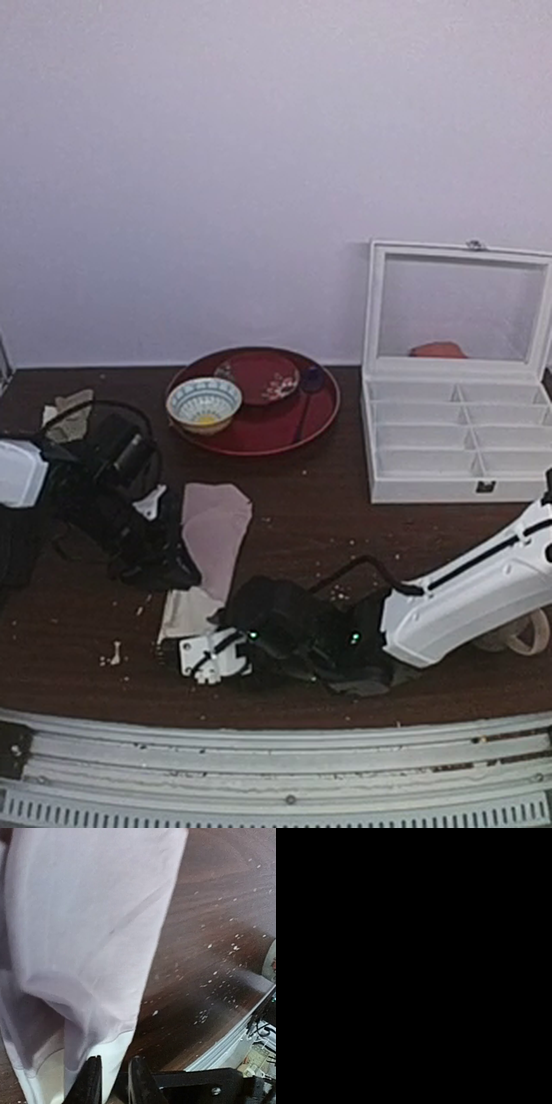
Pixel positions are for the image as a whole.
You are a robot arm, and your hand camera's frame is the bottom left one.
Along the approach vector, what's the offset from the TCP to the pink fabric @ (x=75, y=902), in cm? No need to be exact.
3 centimeters.

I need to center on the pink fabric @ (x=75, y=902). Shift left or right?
Left.

